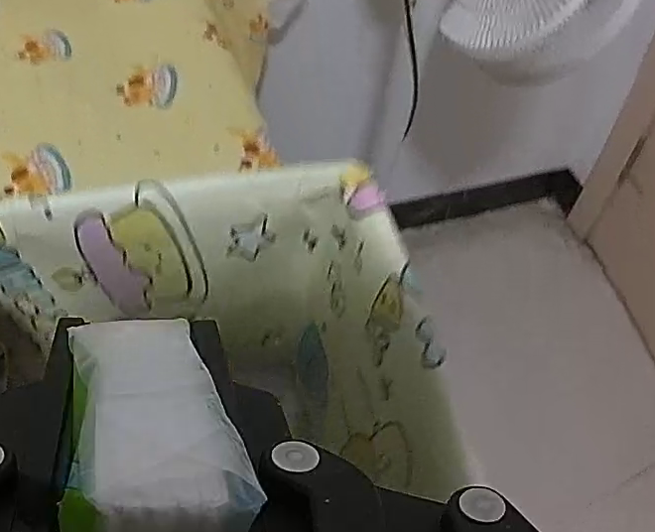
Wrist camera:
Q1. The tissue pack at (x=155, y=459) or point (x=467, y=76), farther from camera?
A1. point (x=467, y=76)

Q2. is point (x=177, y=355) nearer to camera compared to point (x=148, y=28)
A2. yes

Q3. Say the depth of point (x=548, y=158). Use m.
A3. 1.225 metres

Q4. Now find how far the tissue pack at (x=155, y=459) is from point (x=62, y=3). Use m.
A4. 0.392 metres

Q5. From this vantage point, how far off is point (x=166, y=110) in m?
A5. 0.312 metres

